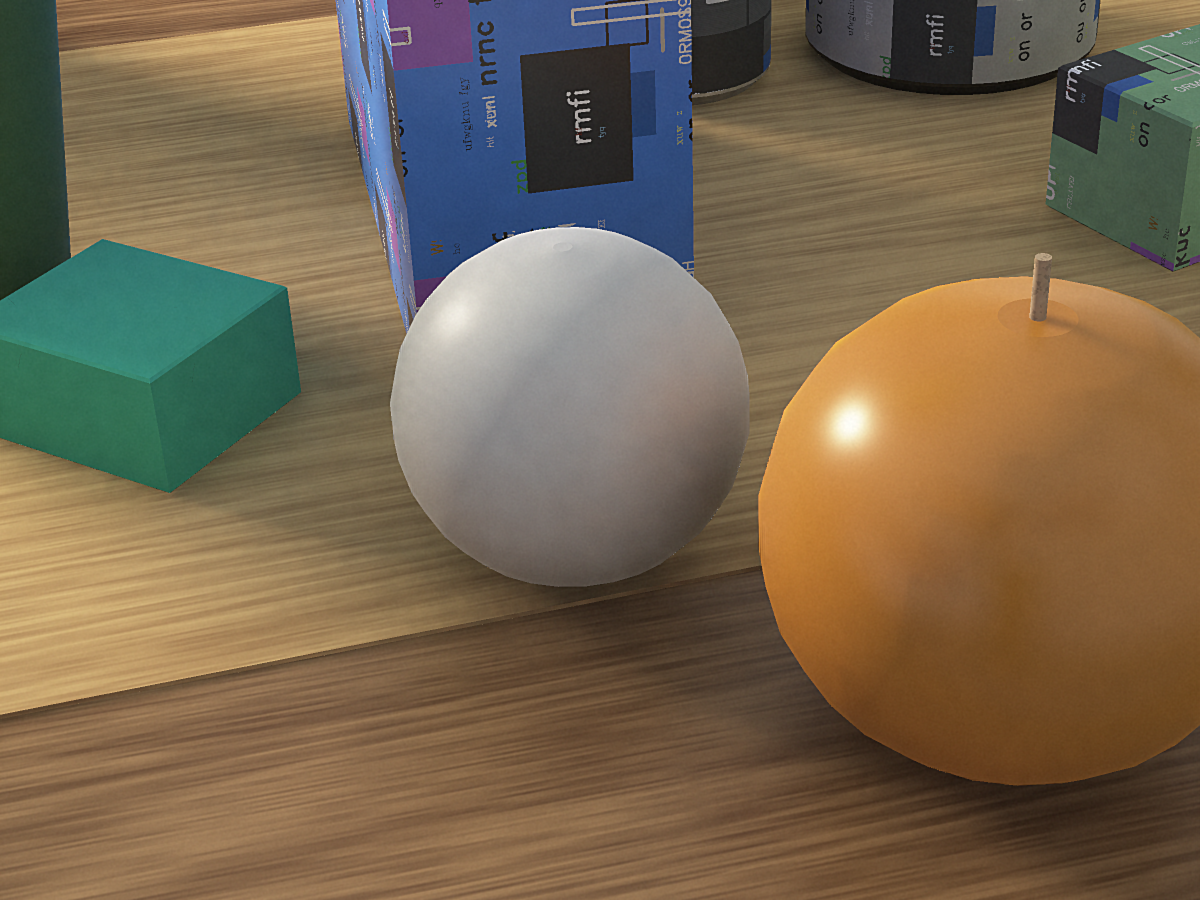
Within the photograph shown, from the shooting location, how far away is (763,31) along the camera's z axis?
56.5 cm

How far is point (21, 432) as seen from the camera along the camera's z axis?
42.4 centimetres

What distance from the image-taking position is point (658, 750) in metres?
0.34

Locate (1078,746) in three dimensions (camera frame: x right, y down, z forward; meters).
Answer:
(0.071, 0.044, 0.297)

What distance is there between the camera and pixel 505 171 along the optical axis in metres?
0.41

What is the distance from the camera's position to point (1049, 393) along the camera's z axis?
290 millimetres

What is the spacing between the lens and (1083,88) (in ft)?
1.57

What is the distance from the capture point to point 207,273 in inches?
16.98

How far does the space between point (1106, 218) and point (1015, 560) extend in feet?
0.74

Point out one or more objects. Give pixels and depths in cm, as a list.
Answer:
- block (142, 362): 40.0 cm

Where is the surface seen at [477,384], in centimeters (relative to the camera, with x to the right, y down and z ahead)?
(-2.1, -1.1, 34.0)

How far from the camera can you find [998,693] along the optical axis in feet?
0.95

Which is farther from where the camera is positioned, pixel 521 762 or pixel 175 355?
pixel 175 355

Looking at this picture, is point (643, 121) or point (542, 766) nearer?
point (542, 766)

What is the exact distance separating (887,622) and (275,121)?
326mm

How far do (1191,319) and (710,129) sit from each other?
15.4cm

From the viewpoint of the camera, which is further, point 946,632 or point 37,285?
point 37,285

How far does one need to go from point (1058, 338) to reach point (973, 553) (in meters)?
0.04
